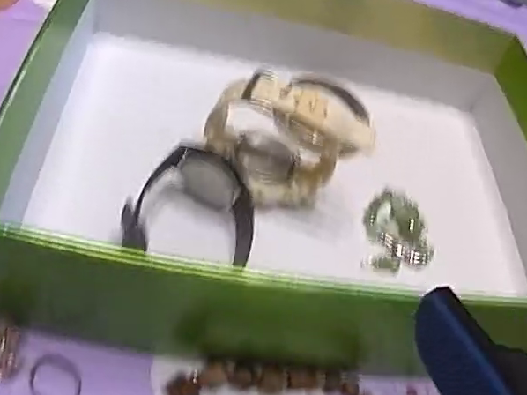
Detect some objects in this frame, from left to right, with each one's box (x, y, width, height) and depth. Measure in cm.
black wristwatch: [122, 144, 132, 124], 24.6 cm
beige wristwatch: [204, 71, 171, 136], 23.1 cm
silver ring: [378, 231, 56, 37], 26.0 cm

